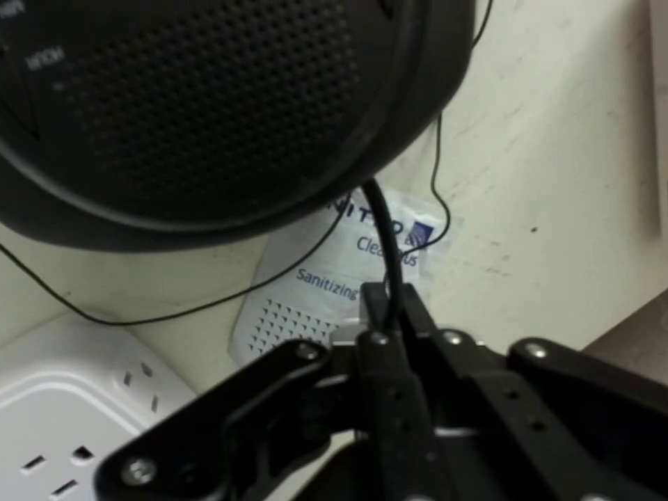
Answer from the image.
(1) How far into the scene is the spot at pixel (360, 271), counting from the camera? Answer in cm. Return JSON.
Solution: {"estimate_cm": 18.4}
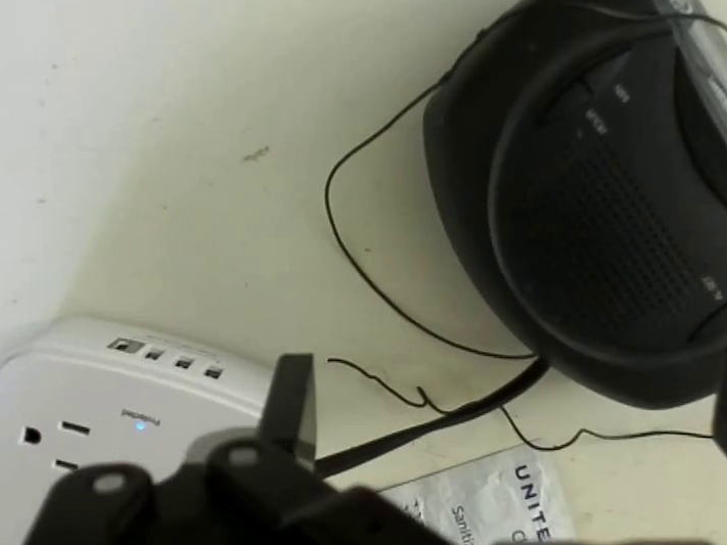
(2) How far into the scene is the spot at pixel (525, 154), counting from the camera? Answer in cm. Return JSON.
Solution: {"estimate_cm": 20.8}
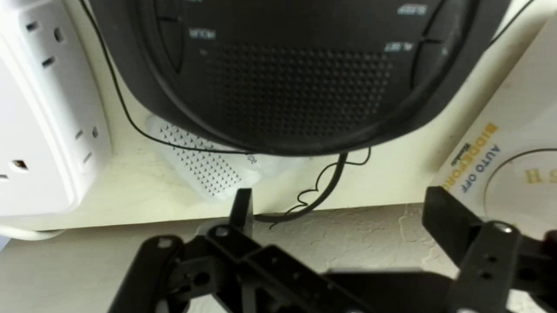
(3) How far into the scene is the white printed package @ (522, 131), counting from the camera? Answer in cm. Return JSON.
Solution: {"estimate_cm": 15.0}
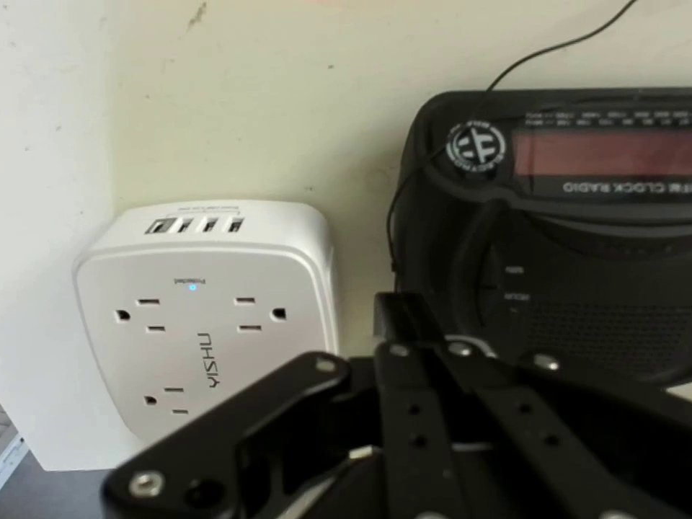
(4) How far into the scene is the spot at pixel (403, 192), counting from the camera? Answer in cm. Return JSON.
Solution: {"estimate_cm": 18.2}
